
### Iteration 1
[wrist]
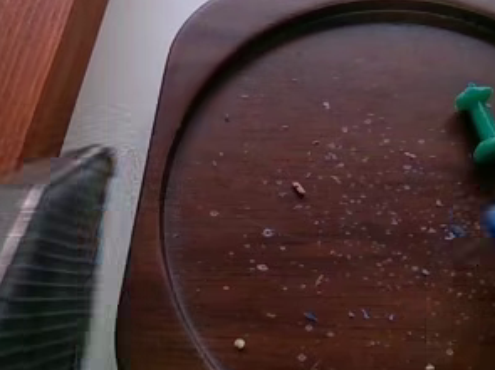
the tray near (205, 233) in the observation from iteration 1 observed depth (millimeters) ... 109

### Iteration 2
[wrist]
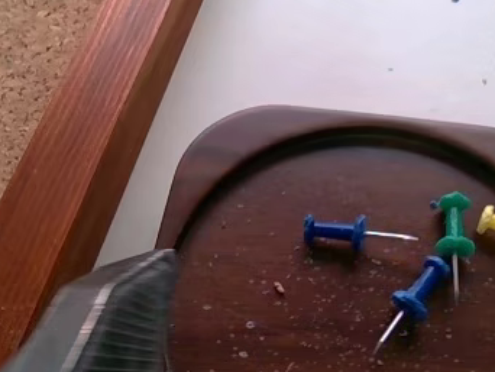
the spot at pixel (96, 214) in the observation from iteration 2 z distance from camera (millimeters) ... 124
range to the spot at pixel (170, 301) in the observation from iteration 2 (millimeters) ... 104
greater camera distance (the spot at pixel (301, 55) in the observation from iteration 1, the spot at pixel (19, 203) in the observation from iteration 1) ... spot at pixel (301, 55) in the observation from iteration 1
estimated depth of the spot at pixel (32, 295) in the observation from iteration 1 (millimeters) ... 68
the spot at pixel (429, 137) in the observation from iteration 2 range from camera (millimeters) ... 129
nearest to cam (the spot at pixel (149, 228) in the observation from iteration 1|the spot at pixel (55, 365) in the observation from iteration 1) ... spot at pixel (55, 365) in the observation from iteration 1
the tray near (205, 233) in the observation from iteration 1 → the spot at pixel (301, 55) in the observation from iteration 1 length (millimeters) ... 38
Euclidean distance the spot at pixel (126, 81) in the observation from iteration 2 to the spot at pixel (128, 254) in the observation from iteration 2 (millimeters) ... 40
